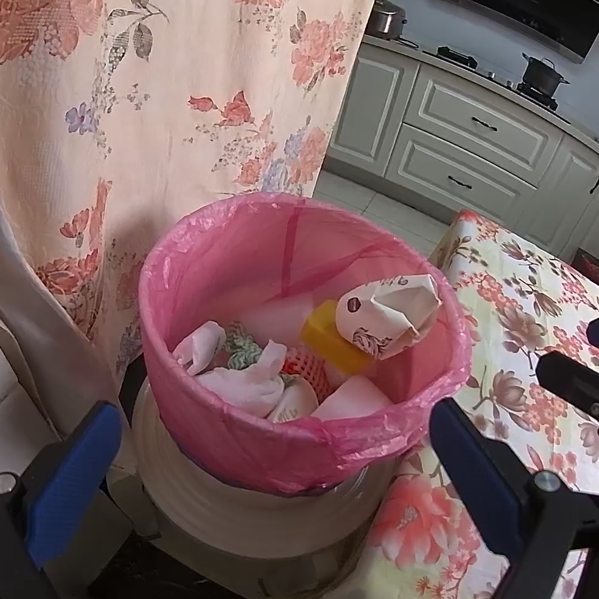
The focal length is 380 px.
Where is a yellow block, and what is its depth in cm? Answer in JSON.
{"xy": [329, 340], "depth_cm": 31.3}
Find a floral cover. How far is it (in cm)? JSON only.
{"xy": [551, 325], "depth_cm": 40.4}
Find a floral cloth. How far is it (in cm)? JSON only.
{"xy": [131, 81], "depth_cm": 24.5}
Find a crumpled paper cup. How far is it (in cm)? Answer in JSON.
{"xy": [384, 310], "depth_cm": 27.3}
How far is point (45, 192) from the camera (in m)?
0.191
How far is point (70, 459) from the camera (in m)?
0.079
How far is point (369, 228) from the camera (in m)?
0.336
